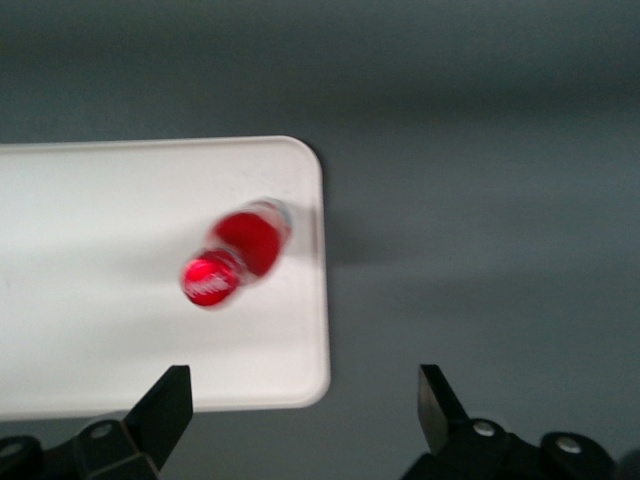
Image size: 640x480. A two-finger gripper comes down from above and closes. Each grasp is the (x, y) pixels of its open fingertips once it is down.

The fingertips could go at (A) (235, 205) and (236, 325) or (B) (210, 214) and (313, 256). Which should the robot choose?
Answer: A

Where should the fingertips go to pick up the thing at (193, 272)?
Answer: [[200, 225], [267, 288]]

